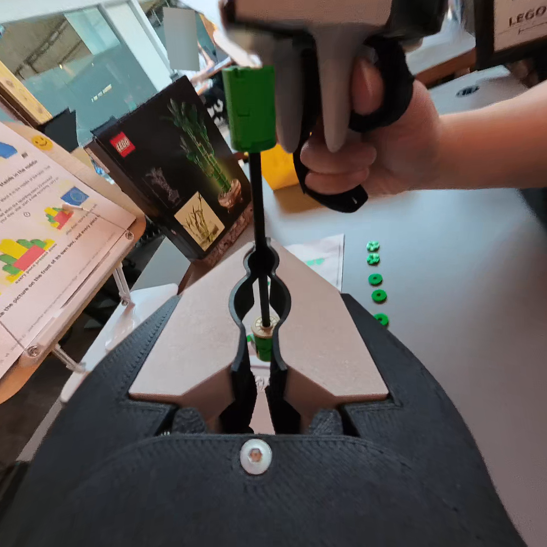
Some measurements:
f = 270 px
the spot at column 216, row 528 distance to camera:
4.3 centimetres.
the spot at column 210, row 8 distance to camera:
113.3 centimetres.
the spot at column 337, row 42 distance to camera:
9.3 centimetres.
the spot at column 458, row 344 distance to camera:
24.9 centimetres.
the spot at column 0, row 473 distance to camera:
145.0 centimetres.
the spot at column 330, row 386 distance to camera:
6.7 centimetres.
